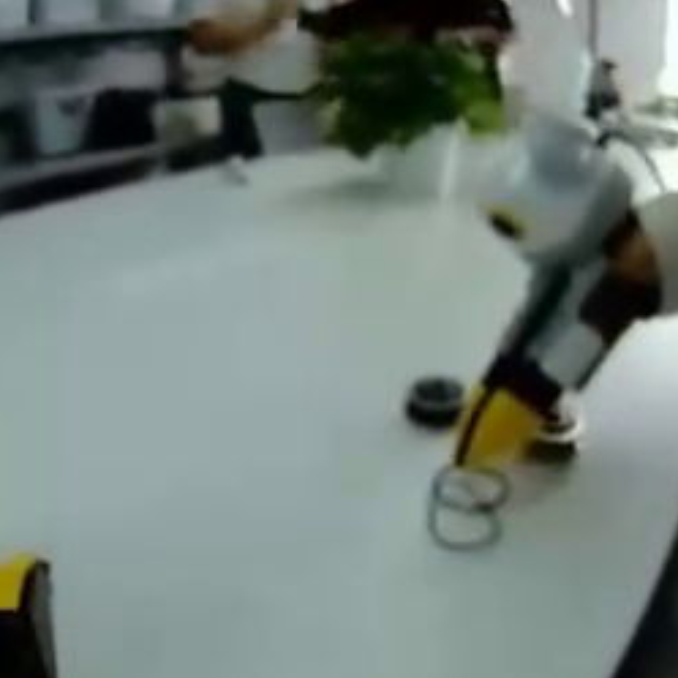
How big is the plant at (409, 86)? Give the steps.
Physical span ≈ 29.1 cm
Opposite edges: (324, 103), (485, 72)
Span in the image = √((485 - 324)² + (103 - 72)²) = 164 px
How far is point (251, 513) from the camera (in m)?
0.304
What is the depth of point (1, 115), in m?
2.151
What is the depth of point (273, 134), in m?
1.569
